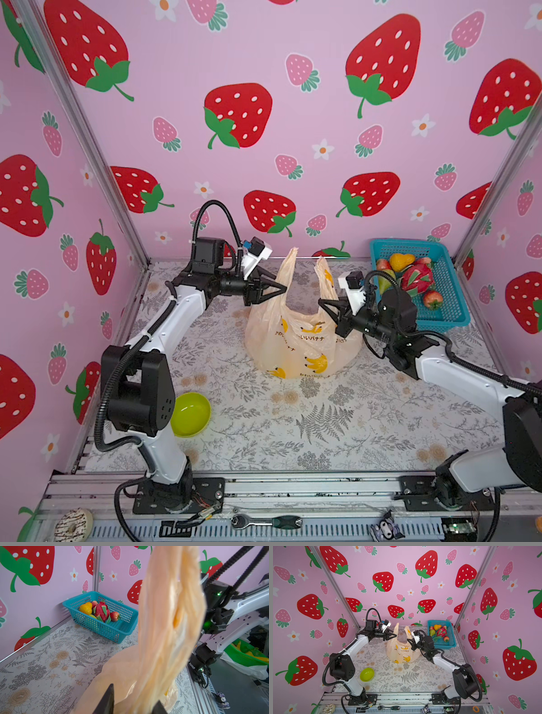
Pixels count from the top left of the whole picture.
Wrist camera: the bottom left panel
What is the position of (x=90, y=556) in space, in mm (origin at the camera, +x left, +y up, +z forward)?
(246, 447, 577)

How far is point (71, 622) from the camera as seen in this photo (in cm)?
51.2

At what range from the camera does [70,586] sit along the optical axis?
19.97 inches

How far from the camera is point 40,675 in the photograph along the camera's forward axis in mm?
310

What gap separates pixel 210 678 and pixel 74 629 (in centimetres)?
78.8

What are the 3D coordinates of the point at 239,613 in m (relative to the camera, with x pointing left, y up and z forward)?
(-0.310, 0.056, 0.268)

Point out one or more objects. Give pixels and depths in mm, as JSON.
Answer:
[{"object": "teal basket", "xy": [102, 632], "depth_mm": 480}]

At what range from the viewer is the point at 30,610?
1.168 feet

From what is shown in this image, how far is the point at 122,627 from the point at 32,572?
0.44 metres

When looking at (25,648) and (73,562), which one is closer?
(25,648)

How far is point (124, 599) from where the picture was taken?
744mm

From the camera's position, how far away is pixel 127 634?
1.358ft

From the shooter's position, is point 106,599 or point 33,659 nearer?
point 33,659

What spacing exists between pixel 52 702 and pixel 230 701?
2.467ft

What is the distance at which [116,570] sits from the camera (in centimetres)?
64.3

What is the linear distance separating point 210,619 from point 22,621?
24.24 inches

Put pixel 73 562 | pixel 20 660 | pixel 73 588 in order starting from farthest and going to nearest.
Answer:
pixel 73 588 → pixel 73 562 → pixel 20 660

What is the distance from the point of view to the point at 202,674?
516 mm
